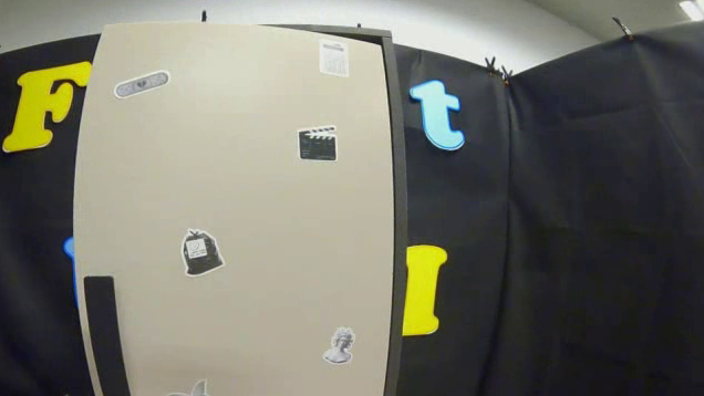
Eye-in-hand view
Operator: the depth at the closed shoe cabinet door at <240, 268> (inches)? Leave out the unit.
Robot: 12.6
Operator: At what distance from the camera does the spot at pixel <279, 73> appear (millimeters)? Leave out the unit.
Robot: 366
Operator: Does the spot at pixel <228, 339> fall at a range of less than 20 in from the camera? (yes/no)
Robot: yes
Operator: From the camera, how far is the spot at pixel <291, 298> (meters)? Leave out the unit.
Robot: 0.341
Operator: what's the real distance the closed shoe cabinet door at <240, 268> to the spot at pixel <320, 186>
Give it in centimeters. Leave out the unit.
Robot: 12.7
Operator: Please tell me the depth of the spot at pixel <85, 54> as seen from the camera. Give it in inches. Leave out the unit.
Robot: 27.8
